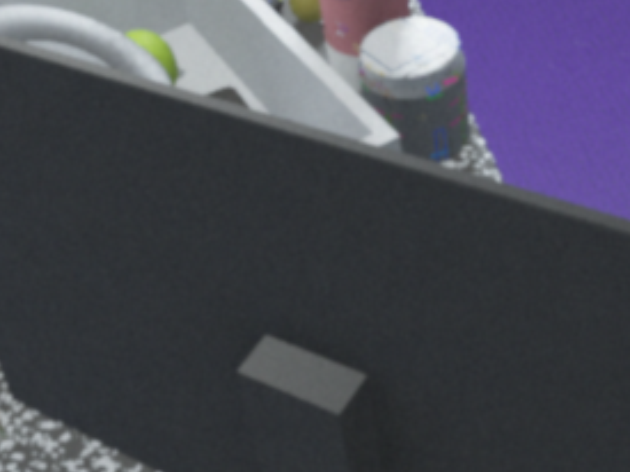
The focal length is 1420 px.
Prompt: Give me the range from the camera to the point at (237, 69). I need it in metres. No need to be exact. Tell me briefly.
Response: About 1.28 metres.

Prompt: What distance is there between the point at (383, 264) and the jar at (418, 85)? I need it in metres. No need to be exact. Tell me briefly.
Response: ~0.53 metres

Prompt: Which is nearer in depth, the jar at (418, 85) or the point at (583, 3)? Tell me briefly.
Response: The closer one is the jar at (418, 85).

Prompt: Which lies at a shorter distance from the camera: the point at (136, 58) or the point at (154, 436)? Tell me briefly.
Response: Pretty sure it's the point at (154, 436).

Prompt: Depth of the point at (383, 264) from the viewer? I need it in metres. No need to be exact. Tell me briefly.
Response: That's 0.60 metres.

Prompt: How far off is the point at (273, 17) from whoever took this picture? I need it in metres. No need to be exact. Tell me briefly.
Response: It's roughly 1.15 metres from the lens.

